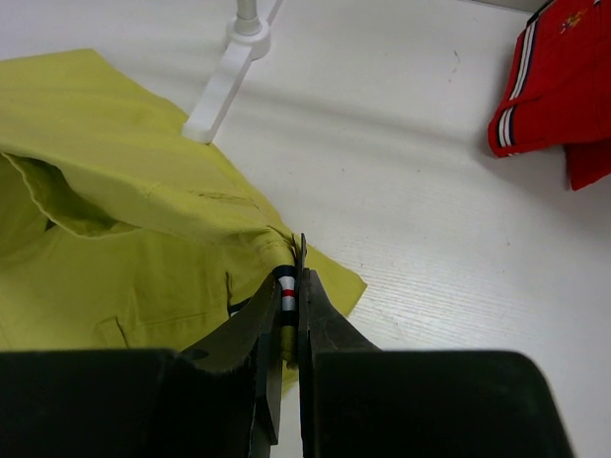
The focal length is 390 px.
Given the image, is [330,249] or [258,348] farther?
[330,249]

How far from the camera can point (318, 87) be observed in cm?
49.8

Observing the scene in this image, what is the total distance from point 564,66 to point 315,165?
0.274 m

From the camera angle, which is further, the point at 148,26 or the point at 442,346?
the point at 148,26

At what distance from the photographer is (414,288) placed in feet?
1.270

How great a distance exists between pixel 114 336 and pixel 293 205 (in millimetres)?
211

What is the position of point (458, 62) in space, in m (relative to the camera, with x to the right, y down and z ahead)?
(0.208, -0.226, 0.526)

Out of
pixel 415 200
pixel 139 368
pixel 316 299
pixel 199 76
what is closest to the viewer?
pixel 139 368

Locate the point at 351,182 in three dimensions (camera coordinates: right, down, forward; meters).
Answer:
(0.052, -0.053, 0.439)

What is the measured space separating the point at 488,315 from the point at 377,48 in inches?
14.73

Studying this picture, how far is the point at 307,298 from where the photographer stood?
0.112 metres

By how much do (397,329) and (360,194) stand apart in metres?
0.149

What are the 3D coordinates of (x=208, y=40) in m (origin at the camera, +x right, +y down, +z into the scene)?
(-0.131, -0.255, 0.527)

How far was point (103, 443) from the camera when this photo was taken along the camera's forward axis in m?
0.029

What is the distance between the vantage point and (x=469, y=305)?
38.1 centimetres

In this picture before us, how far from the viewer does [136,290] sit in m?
0.344

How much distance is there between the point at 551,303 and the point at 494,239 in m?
0.083

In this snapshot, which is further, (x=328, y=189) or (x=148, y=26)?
(x=148, y=26)

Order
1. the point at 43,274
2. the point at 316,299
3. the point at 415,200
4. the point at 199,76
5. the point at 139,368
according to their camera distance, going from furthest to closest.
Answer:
the point at 199,76 > the point at 415,200 > the point at 43,274 > the point at 316,299 > the point at 139,368

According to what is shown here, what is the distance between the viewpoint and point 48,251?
351mm

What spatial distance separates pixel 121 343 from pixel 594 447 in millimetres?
415

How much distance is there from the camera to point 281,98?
0.488m

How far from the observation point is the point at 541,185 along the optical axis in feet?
1.456
